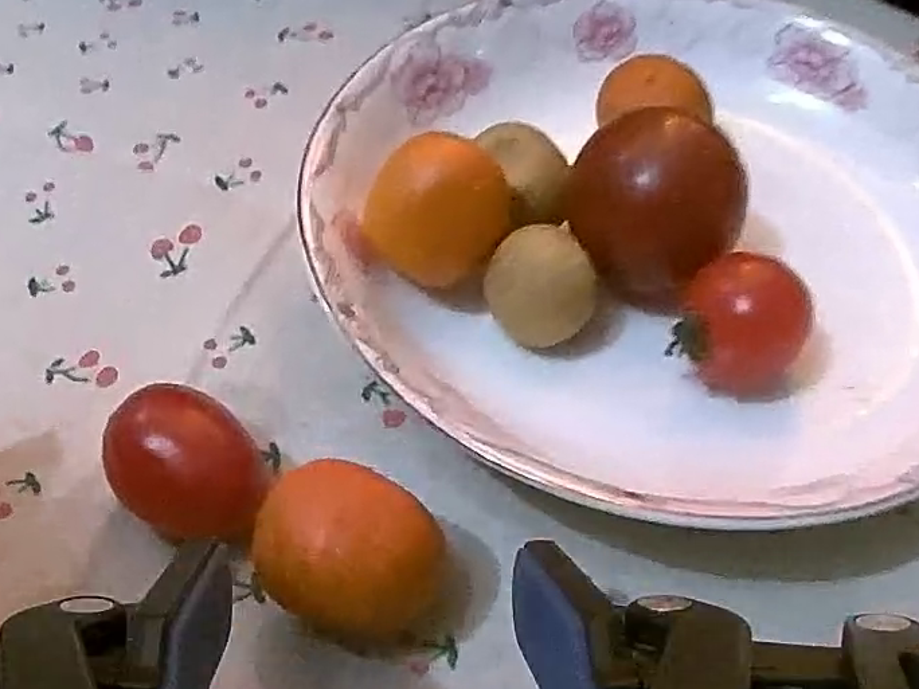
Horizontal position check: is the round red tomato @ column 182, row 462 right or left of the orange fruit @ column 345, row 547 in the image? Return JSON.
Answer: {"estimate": "left"}
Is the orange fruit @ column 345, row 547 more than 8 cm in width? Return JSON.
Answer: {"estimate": false}
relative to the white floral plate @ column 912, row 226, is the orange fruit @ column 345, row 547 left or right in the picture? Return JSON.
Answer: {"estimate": "left"}
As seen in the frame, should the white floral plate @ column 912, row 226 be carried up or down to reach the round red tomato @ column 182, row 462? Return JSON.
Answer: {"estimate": "down"}
